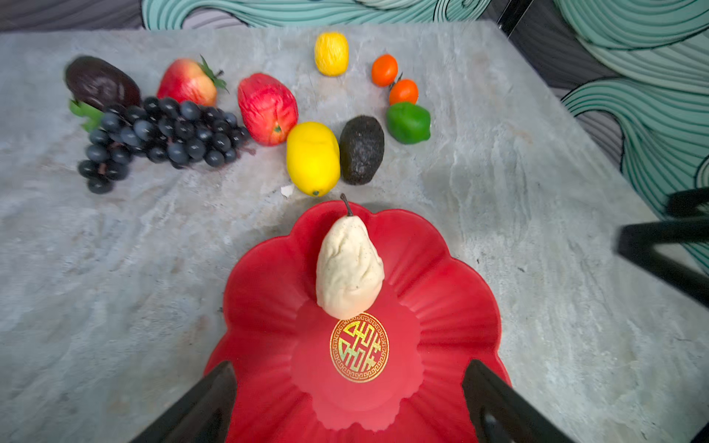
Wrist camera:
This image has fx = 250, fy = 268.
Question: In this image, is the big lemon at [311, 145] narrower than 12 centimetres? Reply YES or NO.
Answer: YES

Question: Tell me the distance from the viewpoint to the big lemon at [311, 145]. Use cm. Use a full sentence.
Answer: Along the camera's viewing axis, the big lemon at [311, 145] is 26.7 centimetres out.

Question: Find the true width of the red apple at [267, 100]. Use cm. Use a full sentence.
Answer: The physical width of the red apple at [267, 100] comes out to 6.3 centimetres.

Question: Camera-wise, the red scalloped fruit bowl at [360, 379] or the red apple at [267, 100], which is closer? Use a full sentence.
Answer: In the depth comparison of the red scalloped fruit bowl at [360, 379] and the red apple at [267, 100], the closer one is the red scalloped fruit bowl.

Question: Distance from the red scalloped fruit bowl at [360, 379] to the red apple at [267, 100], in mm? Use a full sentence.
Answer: A string stretched from the red apple at [267, 100] to the red scalloped fruit bowl at [360, 379] would measure 288 millimetres.

